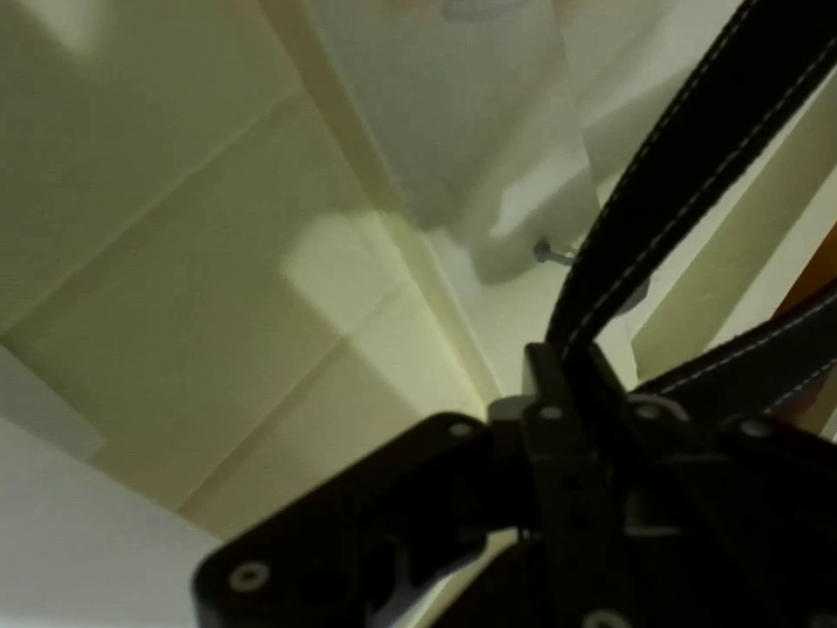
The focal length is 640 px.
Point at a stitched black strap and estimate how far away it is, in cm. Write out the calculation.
Pixel: (785, 37)
Endpoints: (657, 124), (729, 184)
Size in pixels = √((729 − 657)² + (184 − 124)²) = 94 px
Actual size ≈ 2.1 cm
Depth = focal length × actual size ÷ size in pixels = 640 × 2.1 ÷ 94 = 14.3 cm
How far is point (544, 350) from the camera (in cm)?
16.1
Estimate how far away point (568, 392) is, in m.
0.138
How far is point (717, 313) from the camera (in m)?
0.411
